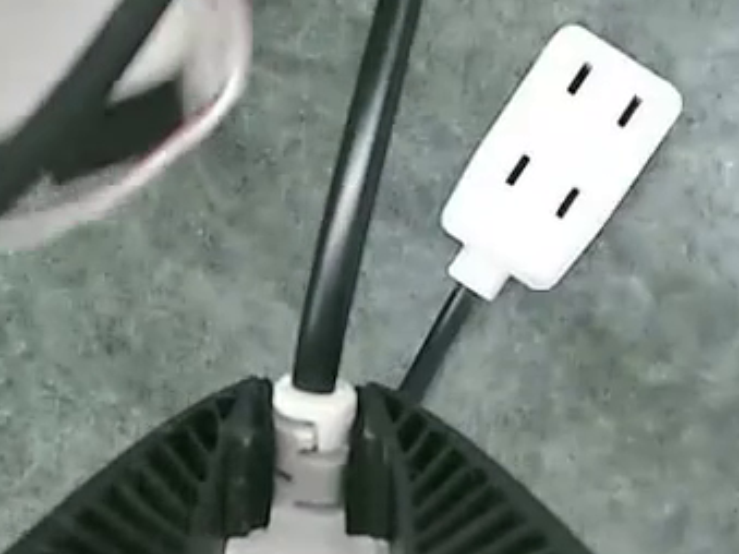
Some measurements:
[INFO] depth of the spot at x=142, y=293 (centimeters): 22
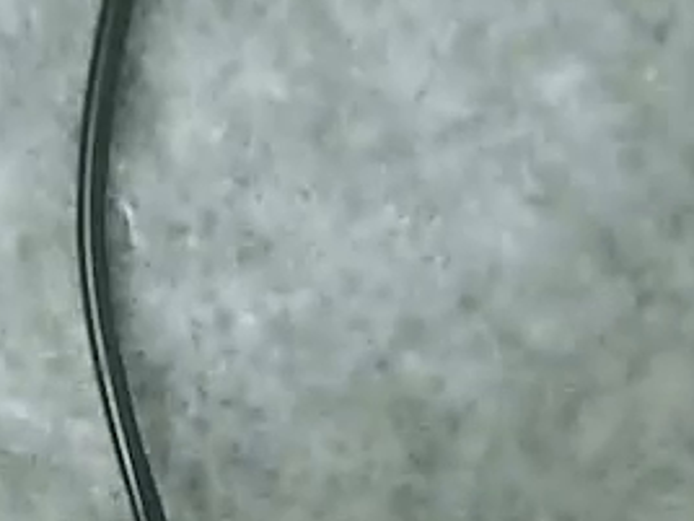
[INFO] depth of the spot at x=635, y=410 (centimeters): 15
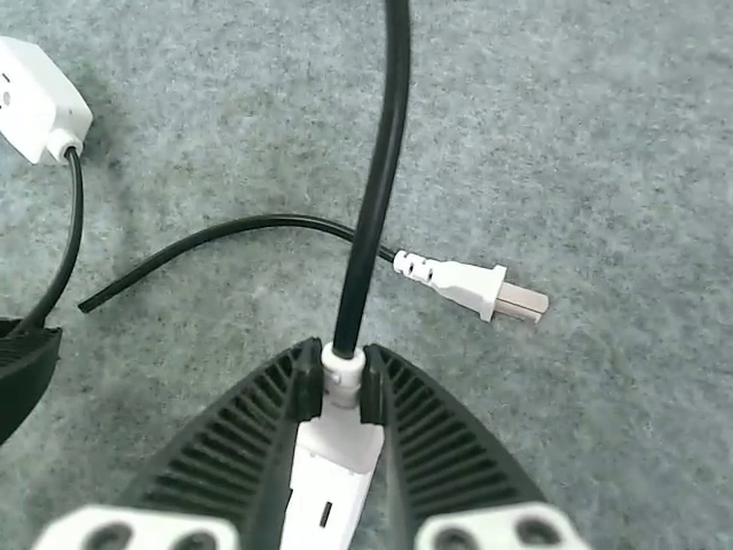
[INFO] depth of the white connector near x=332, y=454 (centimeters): 13
